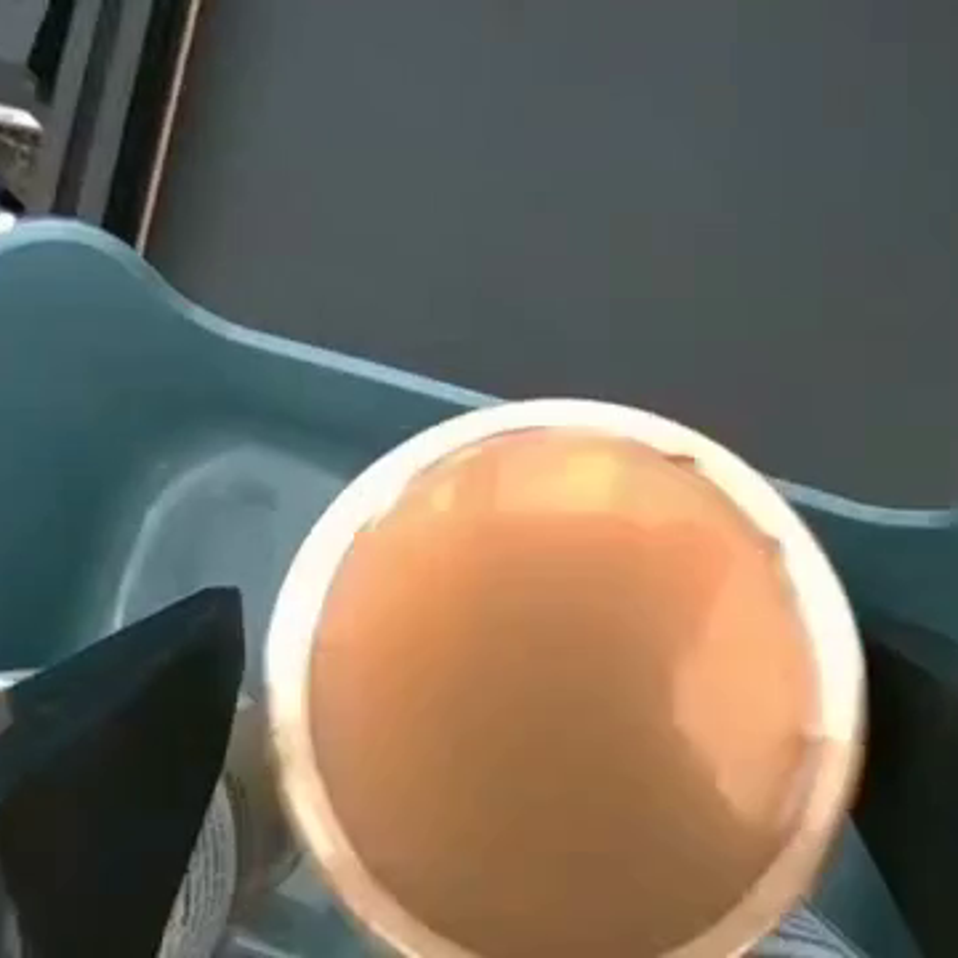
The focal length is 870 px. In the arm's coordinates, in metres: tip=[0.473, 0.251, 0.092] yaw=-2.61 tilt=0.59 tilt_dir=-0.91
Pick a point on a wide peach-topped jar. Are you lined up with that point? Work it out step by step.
Wide peach-topped jar: at (560, 677)
Spot straight below the gripper: (526, 637)
Offset right in the image ≈ 0.003 m
Offset up in the image ≈ -0.005 m
Image right, in the arm's axes = (cos(yaw), sin(yaw)) = (cos(-2.61), sin(-2.61)) = (-0.862, -0.507)
Image up, in the arm's axes = (-sin(yaw), cos(yaw)) = (0.507, -0.862)
Move = offset right × image right + offset up × image up = 0.003 × (-0.862, -0.507) + (-0.005) × (0.507, -0.862) = (-0.005, 0.003) m
Target = tip + move = (0.473, 0.251) + (-0.005, 0.003) = (0.468, 0.254) m
Length of the move = √((-0.005)² + 0.003²) = 0.006 m
Lined up (within 0.02 m)? 0.006 < 0.02, so yes
